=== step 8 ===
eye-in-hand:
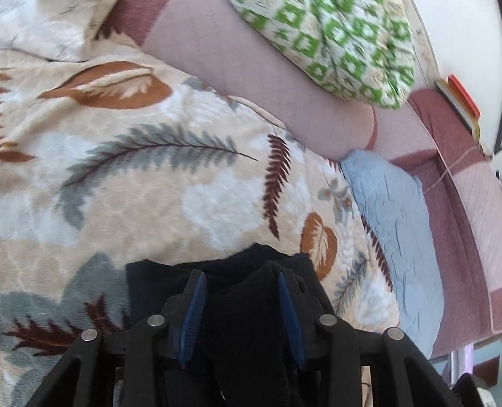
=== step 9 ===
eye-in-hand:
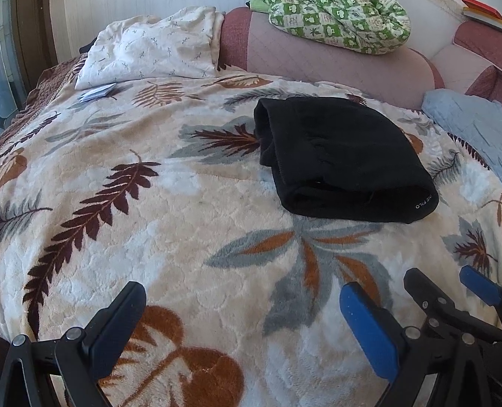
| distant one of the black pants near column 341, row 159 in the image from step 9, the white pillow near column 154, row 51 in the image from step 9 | white pillow |
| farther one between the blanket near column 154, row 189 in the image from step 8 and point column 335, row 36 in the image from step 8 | point column 335, row 36 in the image from step 8 |
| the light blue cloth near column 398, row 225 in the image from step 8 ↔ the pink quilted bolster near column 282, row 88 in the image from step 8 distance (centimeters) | 40.4 |
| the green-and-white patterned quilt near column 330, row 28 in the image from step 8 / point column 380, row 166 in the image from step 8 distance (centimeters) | 39.5 |
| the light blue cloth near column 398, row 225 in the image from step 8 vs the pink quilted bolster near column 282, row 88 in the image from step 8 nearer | pink quilted bolster |
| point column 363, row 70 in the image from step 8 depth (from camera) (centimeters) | 29.3 |
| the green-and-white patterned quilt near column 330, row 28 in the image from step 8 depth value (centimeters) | 27.2 |
